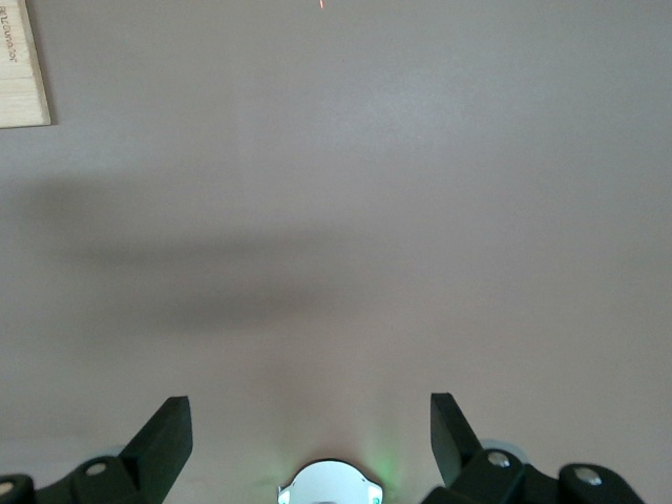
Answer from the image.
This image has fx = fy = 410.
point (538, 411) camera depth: 69 centimetres
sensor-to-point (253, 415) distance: 70 centimetres
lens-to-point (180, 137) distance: 60 centimetres
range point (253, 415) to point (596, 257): 62 centimetres
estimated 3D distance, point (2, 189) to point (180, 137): 29 centimetres
